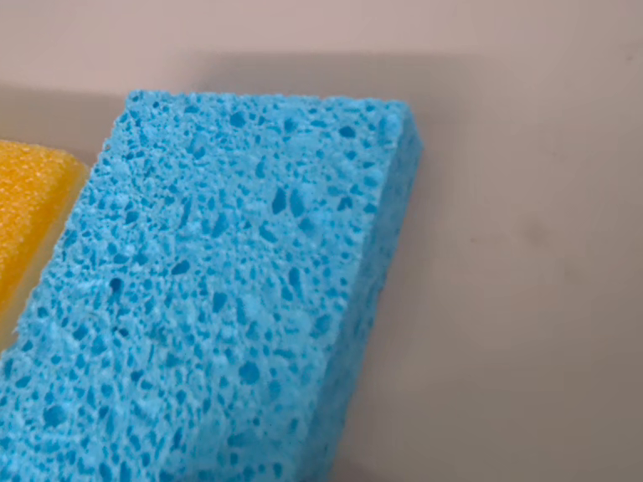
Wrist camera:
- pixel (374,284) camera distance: 112 millimetres.
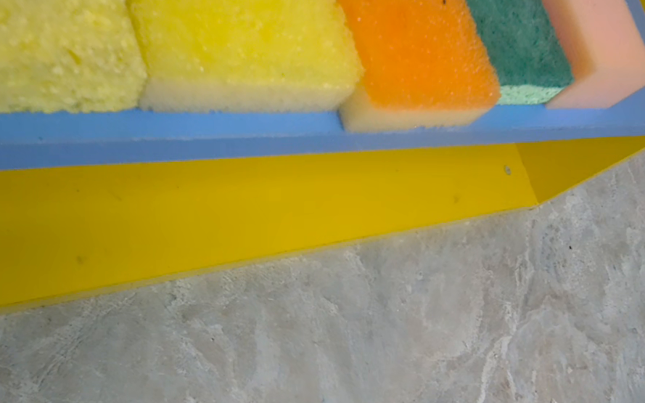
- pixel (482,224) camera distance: 441 millimetres.
